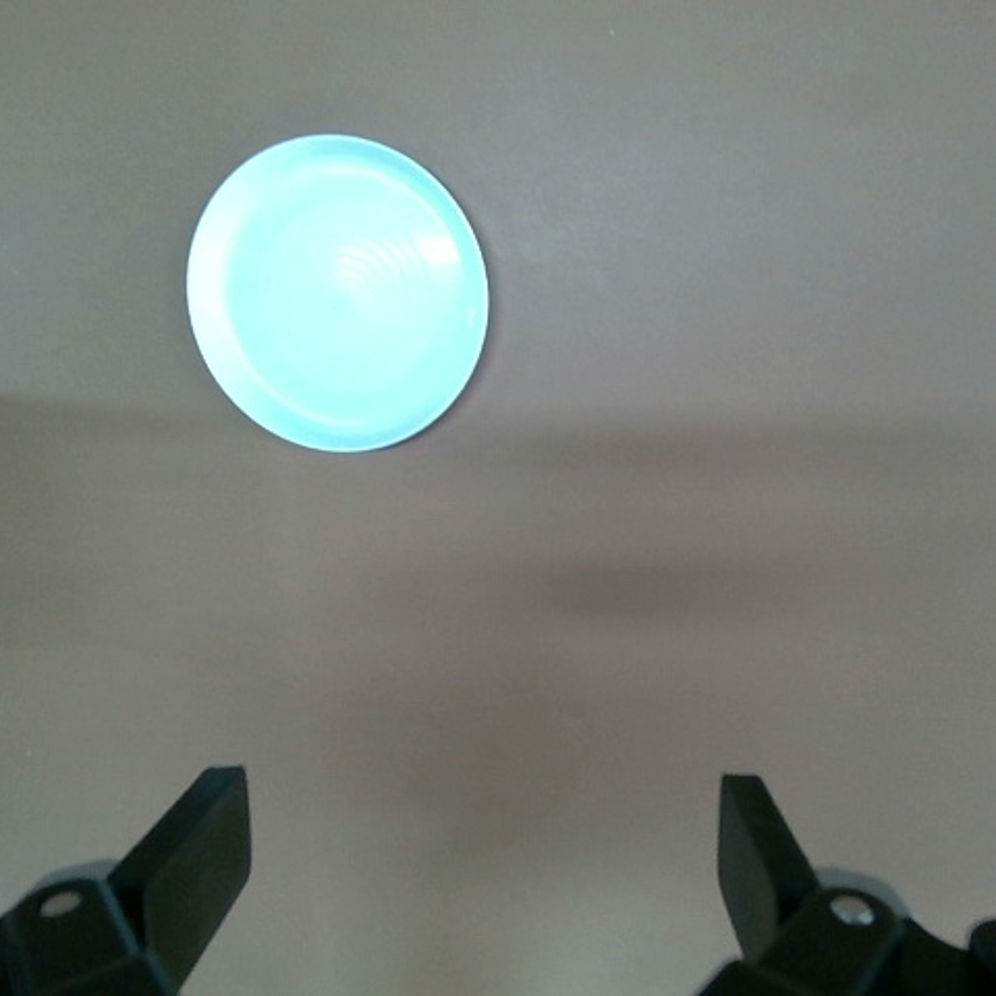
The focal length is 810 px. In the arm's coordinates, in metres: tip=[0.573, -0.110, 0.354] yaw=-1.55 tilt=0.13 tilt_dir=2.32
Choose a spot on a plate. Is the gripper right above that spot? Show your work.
Plate: pixel (335, 281)
Where the gripper would land: (574, 483)
Error right in the picture ≈ -0.145 m
Error up in the picture ≈ 0.127 m
Picture right, in the arm's axes = (cos(yaw), sin(yaw)) = (cos(-1.55), sin(-1.55)) = (0.021, -1.000)
Picture up, in the arm's axes = (-sin(yaw), cos(yaw)) = (1.000, 0.021)
Move = error right × picture right + error up × picture up = -0.145 × (0.021, -1.000) + 0.127 × (1.000, 0.021) = (0.124, 0.148) m
Goal = tip + move = (0.573, -0.110) + (0.124, 0.148) = (0.697, 0.038) m
Length of the move = √(0.124² + 0.148²) = 0.193 m
Lined up (within 0.02 m)? 0.193 ≥ 0.02, so no
